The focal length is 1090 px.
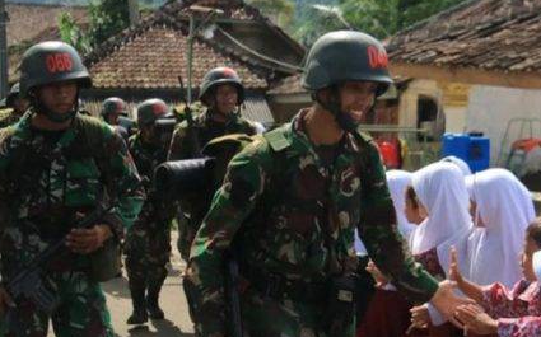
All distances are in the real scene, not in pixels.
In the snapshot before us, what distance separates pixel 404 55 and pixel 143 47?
58.2 feet

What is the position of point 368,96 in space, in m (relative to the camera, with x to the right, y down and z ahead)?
(0.36, -0.26, 3.97)

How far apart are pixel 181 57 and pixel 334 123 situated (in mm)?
27326

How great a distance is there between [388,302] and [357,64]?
1.85m

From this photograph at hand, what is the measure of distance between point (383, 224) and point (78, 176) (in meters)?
1.53

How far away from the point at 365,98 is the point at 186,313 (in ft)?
18.6

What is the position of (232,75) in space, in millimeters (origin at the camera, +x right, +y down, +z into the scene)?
(-253, -617, 7293)

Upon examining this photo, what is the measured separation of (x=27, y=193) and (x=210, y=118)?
2.57 m

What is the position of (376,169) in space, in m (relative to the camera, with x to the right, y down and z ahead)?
(0.40, 0.00, 4.15)

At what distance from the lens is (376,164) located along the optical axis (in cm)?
415

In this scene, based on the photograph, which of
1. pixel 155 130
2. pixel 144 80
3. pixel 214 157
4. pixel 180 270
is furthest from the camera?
pixel 144 80

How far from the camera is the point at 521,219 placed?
489cm

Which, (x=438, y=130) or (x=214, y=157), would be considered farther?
(x=438, y=130)

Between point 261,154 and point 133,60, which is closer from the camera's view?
point 261,154

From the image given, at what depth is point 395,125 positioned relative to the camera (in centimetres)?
2368

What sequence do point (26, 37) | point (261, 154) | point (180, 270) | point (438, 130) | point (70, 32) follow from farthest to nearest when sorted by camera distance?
point (26, 37)
point (70, 32)
point (438, 130)
point (180, 270)
point (261, 154)

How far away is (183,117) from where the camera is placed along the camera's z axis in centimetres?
761

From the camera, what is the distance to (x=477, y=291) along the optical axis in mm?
4578

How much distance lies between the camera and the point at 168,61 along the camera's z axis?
30745 mm

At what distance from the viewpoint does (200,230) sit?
12.8 feet

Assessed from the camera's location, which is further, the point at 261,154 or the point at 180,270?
the point at 180,270

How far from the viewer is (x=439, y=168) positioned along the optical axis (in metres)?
5.14

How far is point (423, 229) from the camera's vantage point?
5248mm
